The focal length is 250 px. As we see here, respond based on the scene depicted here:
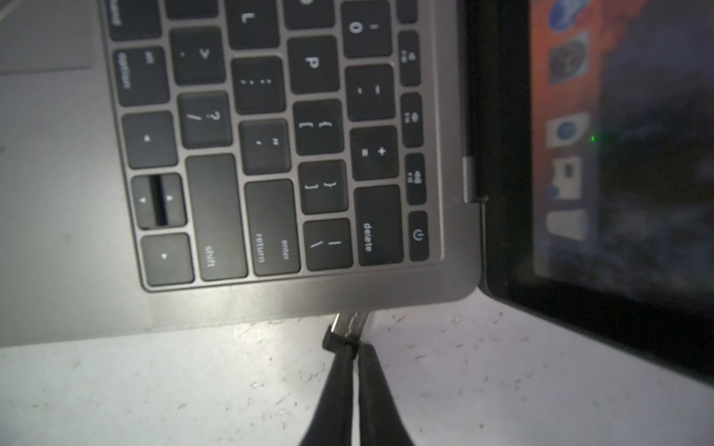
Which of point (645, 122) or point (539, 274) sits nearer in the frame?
point (645, 122)

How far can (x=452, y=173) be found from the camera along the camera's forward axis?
8.9 centimetres

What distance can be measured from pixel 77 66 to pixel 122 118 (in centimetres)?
2.0

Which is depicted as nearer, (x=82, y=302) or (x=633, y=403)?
(x=82, y=302)

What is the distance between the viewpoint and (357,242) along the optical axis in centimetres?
9.0

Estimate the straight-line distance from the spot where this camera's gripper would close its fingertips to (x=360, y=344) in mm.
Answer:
8

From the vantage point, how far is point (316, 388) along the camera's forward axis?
0.073 metres

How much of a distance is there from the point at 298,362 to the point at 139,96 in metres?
0.107

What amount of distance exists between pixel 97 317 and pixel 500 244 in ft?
0.478

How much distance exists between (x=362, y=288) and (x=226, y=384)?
0.227ft

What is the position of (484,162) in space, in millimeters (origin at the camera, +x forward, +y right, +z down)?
(89, 47, -18)

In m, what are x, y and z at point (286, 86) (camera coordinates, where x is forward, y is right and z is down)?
(0.085, -0.022, -0.041)

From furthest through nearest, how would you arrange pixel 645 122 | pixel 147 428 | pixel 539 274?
1. pixel 147 428
2. pixel 539 274
3. pixel 645 122

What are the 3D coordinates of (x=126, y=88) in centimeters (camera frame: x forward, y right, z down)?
(8.3, -7.5, -4.0)

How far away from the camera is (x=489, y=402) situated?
10.8 centimetres

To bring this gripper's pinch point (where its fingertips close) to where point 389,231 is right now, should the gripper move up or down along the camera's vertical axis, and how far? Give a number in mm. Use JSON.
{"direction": "up", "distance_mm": 46}

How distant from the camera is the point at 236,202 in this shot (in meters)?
0.088

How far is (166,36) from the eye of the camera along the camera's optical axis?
0.082 m

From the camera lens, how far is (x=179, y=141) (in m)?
0.085

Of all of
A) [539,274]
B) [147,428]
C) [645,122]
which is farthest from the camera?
[147,428]

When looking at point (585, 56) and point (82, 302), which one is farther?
point (82, 302)

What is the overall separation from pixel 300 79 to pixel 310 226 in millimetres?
46

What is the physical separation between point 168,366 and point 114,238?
2.05 inches

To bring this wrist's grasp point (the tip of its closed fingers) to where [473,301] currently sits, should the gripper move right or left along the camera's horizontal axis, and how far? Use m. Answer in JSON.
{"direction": "right", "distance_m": 0.050}

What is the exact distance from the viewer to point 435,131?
0.088 m

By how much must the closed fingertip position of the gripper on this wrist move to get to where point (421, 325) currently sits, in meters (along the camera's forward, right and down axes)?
(0.009, 0.028, -0.009)

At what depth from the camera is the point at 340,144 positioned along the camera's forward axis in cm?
8.7
